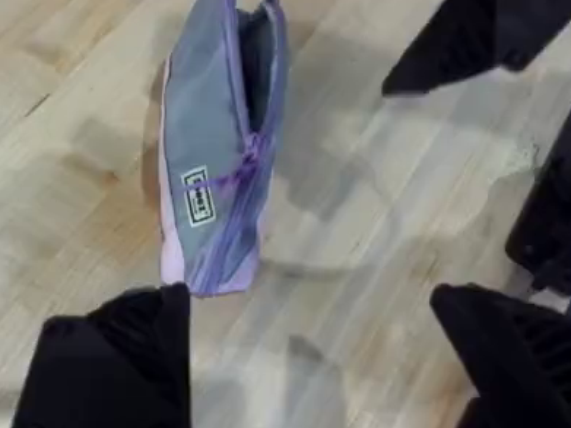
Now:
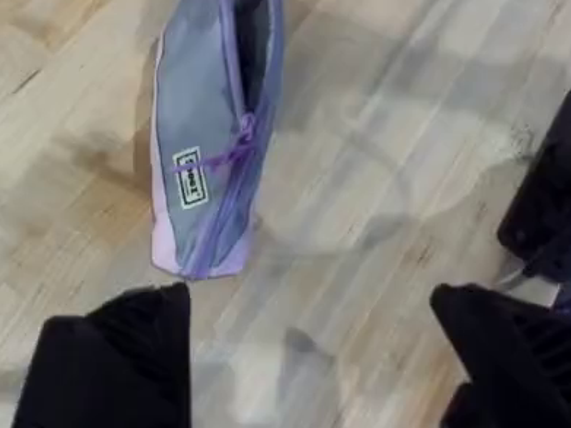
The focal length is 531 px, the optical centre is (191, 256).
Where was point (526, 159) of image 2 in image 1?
[532, 172]
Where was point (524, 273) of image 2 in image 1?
[533, 286]
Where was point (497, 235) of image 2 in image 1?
[505, 249]
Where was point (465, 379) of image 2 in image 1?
[474, 393]
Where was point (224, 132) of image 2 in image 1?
[230, 151]
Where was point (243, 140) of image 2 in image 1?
[248, 160]
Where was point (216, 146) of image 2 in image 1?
[223, 166]
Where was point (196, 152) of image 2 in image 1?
[203, 171]
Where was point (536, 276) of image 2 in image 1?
[545, 289]
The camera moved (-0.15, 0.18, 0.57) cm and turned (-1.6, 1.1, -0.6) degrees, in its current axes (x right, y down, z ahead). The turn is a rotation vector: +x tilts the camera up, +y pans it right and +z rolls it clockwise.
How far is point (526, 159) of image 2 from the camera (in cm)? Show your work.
Same point in image 1: (532, 172)
Lens distortion: small
Without the rotation = (532, 172) rotated by (1.6, -1.1, 0.6) degrees = (520, 161)
Parallax in x = 520 - 526 = -6 px, too small to triangulate
Estimated depth ≈ 48.1 cm
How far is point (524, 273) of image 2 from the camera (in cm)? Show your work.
Same point in image 1: (533, 286)
Lens distortion: small
Without the rotation = (533, 286) rotated by (1.6, -1.1, 0.6) degrees = (518, 274)
Parallax in x = 518 - 524 = -6 px, too small to triangulate
Estimated depth ≈ 44.6 cm
